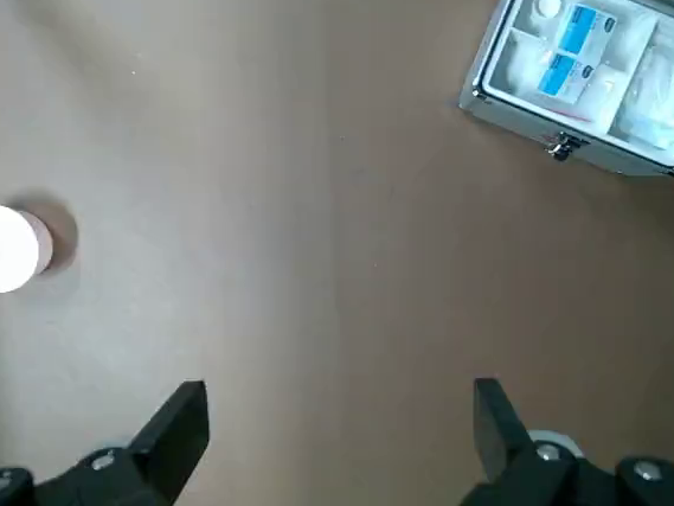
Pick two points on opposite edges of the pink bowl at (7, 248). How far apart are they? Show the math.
Physical size: about 10.3 cm
Edges: (21, 211), (21, 286)
Size in the image = 286 - 211 = 75 px
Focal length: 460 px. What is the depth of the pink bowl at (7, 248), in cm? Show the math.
Distance = focal length * physical size / size in the image = 460 * 10.3 / 75 = 63.2 cm
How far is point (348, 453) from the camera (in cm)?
66.5
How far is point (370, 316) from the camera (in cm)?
64.4
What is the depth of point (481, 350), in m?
0.641
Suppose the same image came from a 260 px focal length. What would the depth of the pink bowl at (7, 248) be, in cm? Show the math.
Distance = focal length * physical size / size in the image = 260 * 10.3 / 75 = 35.7 cm
